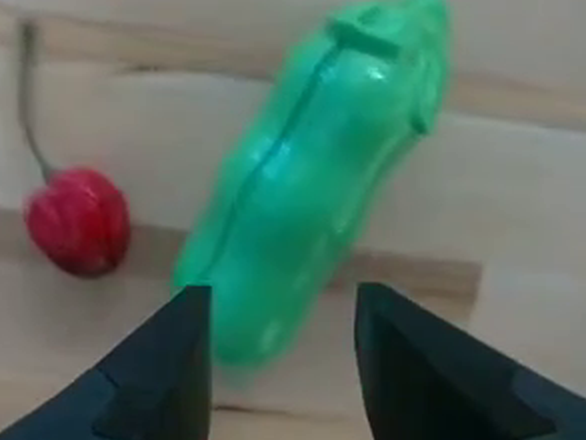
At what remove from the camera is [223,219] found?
132 millimetres

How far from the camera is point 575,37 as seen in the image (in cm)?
15.7

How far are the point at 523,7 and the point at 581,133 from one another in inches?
1.39

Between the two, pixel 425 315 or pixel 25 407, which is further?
pixel 25 407

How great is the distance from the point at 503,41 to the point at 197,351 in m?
0.110

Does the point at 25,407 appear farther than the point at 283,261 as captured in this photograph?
Yes

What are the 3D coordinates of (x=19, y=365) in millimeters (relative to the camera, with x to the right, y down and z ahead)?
(-67, 36, 154)

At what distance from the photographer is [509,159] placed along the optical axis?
0.164 metres

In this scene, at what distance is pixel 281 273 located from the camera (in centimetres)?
13.4

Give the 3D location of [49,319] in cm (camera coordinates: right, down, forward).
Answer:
(-5.9, 2.4, 15.2)

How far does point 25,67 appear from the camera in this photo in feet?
0.436

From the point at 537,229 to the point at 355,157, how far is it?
2.68 inches

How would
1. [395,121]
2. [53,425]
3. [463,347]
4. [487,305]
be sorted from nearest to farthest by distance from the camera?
[53,425] → [463,347] → [395,121] → [487,305]

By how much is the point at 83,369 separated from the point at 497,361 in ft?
0.364

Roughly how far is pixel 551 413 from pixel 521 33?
0.110 meters

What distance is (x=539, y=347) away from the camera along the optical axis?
0.184m

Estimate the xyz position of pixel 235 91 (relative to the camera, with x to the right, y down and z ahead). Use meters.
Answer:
(-0.013, -0.029, 0.144)

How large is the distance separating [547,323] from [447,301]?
30 mm

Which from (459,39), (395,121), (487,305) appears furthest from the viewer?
(487,305)

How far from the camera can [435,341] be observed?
85 millimetres

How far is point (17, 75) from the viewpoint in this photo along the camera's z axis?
13.3cm

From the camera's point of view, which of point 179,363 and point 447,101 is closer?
point 179,363

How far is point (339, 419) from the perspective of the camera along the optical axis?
178 millimetres
